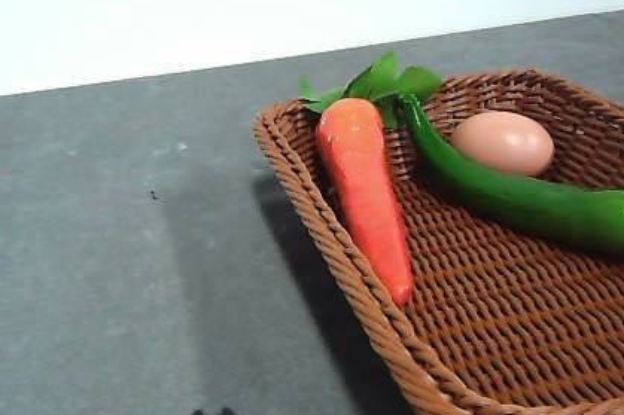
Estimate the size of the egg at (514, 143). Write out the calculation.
True size ~ 5.7 cm
Edges: (457, 125), (552, 156)
Size in the image = sqrt((552 - 457)**2 + (156 - 125)**2) = 100 px
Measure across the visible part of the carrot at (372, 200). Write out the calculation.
True size ~ 2.8 cm
Edges: (342, 207), (395, 196)
Size in the image = sqrt((395 - 342)**2 + (207 - 196)**2) = 54 px
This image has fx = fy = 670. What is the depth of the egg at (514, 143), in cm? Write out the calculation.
Depth = focal length * true size / size in the image = 670 * 5.7 / 100 = 38.2 cm
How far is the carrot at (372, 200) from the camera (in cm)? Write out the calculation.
Depth = focal length * true size / size in the image = 670 * 2.8 / 54 = 34.7 cm
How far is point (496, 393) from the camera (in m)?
0.28
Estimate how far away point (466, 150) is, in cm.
40.6
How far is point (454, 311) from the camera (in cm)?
32.0
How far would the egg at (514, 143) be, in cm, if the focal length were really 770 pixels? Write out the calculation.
Depth = focal length * true size / size in the image = 770 * 5.7 / 100 = 43.9 cm
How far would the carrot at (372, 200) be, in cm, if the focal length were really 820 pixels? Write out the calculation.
Depth = focal length * true size / size in the image = 820 * 2.8 / 54 = 42.5 cm
